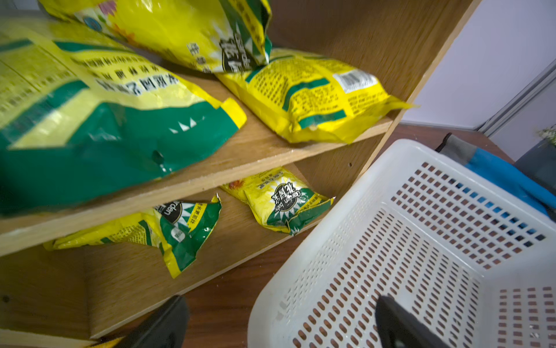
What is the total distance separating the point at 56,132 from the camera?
0.084 m

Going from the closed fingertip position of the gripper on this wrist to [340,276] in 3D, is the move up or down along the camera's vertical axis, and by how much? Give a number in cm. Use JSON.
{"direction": "down", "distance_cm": 6.3}

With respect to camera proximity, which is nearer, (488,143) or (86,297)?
(86,297)

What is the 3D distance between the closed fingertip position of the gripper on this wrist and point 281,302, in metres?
0.064

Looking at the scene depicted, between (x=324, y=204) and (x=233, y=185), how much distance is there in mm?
126

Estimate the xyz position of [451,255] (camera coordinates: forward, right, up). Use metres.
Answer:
(0.309, 0.275, -0.103)

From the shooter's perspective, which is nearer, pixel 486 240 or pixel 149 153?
pixel 149 153

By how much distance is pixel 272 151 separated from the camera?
0.433ft

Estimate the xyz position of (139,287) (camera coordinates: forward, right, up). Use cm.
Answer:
(20.4, -14.6, -9.9)

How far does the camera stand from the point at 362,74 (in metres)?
0.154

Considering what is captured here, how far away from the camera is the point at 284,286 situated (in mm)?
148

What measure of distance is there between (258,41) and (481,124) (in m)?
0.855

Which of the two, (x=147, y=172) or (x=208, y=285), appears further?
(x=208, y=285)

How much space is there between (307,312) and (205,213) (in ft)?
0.524

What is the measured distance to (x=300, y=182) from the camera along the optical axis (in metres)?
0.276

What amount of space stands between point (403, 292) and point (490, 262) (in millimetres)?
147

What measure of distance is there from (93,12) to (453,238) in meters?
0.457

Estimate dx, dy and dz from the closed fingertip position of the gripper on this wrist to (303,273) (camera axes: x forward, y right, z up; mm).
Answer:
(75, 22, -20)

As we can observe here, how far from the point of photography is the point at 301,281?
0.597 ft

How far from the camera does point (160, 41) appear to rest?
0.422 feet

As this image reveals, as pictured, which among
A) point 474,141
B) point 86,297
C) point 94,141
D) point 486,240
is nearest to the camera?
point 94,141

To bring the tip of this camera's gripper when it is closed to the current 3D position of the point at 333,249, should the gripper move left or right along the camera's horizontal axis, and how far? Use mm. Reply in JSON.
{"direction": "right", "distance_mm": 66}

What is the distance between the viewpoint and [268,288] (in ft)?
0.473

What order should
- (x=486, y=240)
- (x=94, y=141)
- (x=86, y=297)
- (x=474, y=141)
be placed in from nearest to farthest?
(x=94, y=141) → (x=86, y=297) → (x=486, y=240) → (x=474, y=141)

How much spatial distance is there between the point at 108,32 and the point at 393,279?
0.371m

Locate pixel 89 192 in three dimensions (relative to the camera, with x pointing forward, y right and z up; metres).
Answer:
(0.068, -0.066, -0.002)

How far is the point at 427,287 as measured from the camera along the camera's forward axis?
0.273 meters
